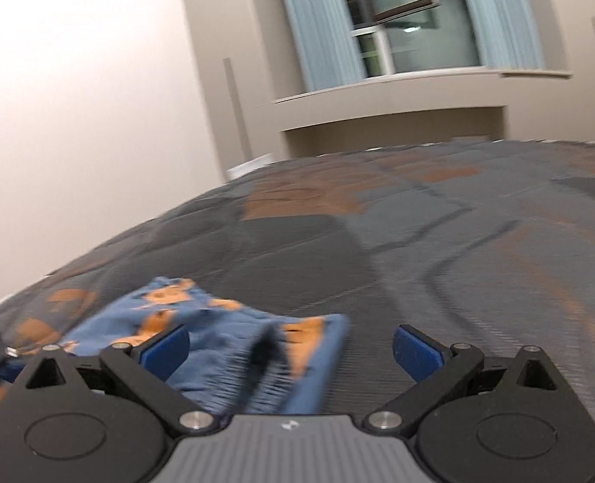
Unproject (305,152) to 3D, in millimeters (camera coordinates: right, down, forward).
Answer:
(54, -628, 2218)

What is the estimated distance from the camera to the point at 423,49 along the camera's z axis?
208.2 centimetres

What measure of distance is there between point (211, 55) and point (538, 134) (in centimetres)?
213.5

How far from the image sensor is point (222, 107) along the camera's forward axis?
2061 millimetres

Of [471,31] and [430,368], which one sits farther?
[471,31]

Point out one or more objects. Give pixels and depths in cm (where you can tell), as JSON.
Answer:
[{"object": "bed cover", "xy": [460, 252], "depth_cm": 32.5}, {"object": "pants", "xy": [218, 352]}]

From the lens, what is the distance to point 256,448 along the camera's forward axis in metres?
0.049

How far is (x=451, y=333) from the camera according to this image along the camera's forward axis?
0.685 feet

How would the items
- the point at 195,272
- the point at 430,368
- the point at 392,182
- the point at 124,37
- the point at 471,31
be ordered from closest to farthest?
the point at 430,368 → the point at 195,272 → the point at 392,182 → the point at 124,37 → the point at 471,31

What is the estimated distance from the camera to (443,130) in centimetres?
189.1

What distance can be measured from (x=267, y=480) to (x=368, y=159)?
1128mm

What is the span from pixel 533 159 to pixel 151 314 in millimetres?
930

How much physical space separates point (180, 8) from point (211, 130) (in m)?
1.032

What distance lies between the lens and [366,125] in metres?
2.087

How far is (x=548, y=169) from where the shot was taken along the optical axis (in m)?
0.578

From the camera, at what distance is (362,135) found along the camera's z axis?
6.995 feet

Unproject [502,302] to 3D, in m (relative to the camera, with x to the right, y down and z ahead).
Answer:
(0.171, 0.050, 0.225)

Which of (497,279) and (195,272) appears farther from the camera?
(195,272)
